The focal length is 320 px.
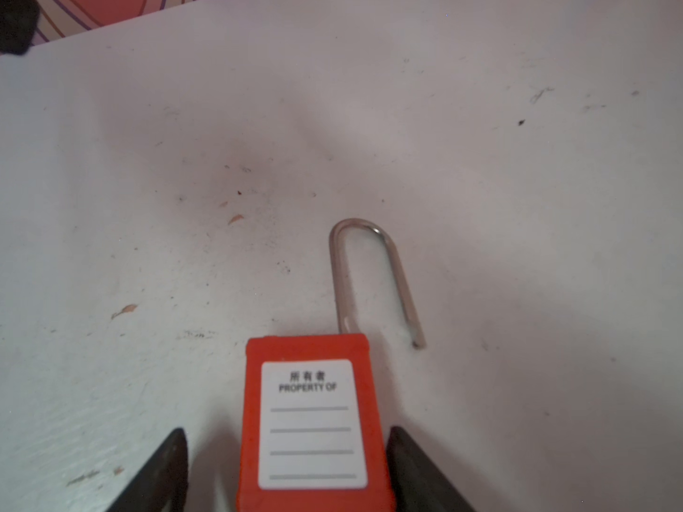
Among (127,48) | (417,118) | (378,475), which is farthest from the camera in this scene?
(127,48)

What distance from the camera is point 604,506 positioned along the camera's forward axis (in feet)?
0.332

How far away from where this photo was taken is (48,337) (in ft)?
0.360

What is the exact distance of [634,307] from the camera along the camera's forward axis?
140mm

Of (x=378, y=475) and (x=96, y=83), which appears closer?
(x=378, y=475)

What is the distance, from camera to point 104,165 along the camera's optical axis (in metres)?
0.172

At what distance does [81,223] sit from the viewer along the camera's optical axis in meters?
0.145

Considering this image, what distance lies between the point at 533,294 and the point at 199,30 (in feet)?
1.085

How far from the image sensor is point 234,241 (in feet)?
0.475

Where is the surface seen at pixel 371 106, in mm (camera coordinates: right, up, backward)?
(16, 90, -213)

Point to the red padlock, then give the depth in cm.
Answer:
(253,424), 8.7 cm

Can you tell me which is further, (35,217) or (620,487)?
(35,217)

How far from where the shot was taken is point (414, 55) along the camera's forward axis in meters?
0.255

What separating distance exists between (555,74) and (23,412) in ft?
1.090

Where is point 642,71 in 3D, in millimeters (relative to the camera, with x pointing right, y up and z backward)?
(183, 108, -243)

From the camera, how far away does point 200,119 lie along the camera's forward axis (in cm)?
20.1

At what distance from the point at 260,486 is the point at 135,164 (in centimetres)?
17.7

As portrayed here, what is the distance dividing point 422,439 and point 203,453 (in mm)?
71
